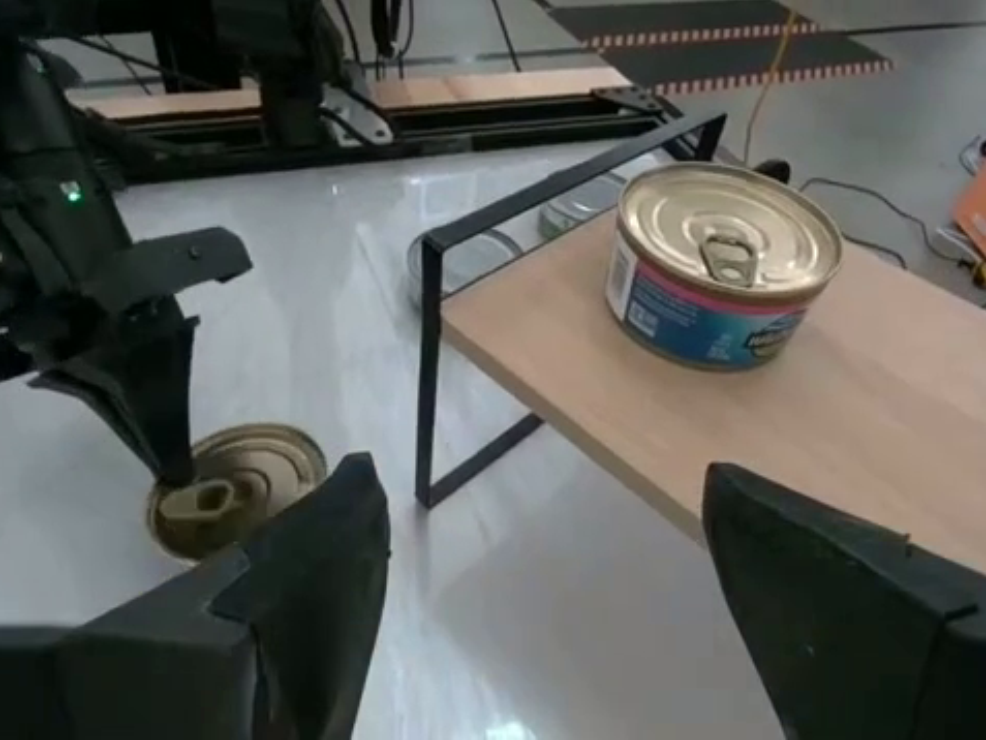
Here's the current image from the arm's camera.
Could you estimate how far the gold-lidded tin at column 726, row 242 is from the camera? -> ~25.5 cm
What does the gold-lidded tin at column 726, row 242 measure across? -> ~7.6 cm
